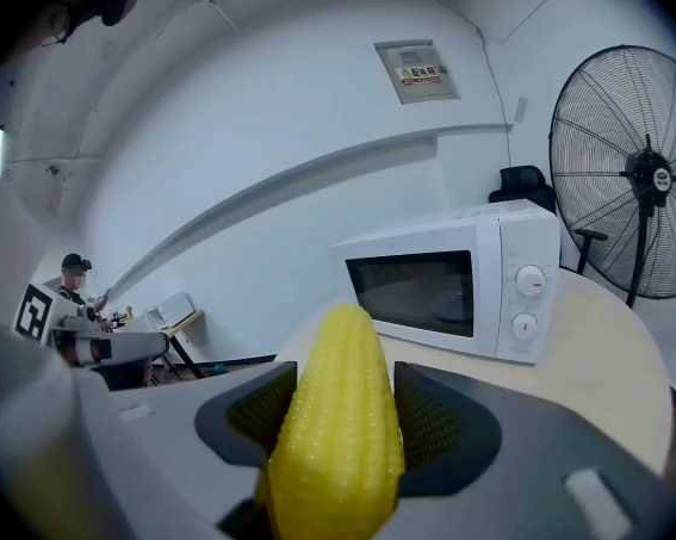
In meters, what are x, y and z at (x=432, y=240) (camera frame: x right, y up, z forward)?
(0.148, 0.048, 0.263)

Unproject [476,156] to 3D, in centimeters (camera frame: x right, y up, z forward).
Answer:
(95.9, 81.6, 95.7)

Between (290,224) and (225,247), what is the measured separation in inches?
24.52

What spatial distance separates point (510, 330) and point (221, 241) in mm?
1779

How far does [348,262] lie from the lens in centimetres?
42.7

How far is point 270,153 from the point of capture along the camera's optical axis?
3.424 feet

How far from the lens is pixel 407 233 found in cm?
28.9

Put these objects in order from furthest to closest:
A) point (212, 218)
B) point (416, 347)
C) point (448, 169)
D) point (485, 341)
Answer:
point (212, 218) > point (448, 169) > point (416, 347) > point (485, 341)

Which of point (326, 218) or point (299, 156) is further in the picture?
point (326, 218)

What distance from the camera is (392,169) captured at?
1144 millimetres

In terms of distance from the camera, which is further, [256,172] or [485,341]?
[256,172]

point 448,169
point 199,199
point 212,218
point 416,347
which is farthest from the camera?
point 212,218

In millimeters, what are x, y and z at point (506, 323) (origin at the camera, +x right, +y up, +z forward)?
(261, -81, 208)

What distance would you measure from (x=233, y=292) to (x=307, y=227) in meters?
0.922

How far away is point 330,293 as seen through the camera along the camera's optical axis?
143.4 centimetres

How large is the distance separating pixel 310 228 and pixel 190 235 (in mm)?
1174

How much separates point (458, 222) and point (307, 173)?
1218 mm

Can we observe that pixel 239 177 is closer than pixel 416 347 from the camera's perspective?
No

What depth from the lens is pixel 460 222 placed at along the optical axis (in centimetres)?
23.0

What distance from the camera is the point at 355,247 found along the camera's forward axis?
389 mm

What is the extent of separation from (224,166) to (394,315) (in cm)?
143.8

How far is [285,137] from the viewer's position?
101.0 centimetres

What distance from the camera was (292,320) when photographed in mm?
1539
